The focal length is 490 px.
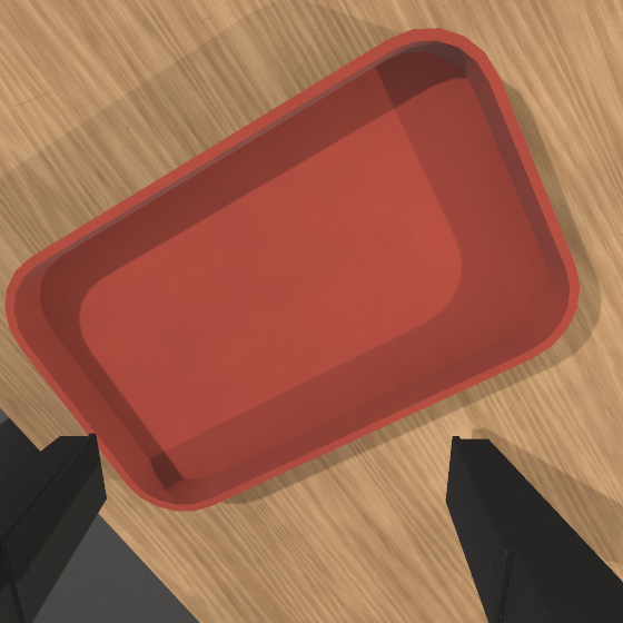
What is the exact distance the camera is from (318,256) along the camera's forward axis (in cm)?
23.2

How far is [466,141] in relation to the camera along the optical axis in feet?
0.703

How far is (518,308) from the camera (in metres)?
0.237

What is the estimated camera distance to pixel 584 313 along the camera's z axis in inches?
9.43

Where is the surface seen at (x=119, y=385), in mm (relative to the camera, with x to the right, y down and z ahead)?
(-100, 39, 256)

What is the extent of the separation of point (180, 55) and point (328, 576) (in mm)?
291

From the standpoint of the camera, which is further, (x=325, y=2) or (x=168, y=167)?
(x=168, y=167)

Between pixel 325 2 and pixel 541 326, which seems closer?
pixel 325 2

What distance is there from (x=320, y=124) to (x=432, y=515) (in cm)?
21.9

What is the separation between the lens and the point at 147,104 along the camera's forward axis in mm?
216

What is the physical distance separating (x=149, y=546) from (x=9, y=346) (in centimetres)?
14.1

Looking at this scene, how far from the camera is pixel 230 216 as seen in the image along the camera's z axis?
0.745 feet

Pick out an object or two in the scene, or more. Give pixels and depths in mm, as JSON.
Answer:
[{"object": "tray", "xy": [304, 277], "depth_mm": 235}]

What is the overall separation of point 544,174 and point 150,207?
0.592 feet

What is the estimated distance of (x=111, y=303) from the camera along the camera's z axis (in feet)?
0.793

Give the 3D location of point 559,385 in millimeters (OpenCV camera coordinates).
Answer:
(128, 38, 252)

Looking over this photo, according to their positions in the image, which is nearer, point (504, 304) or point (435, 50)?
point (435, 50)

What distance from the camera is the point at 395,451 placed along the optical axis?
26.6 cm
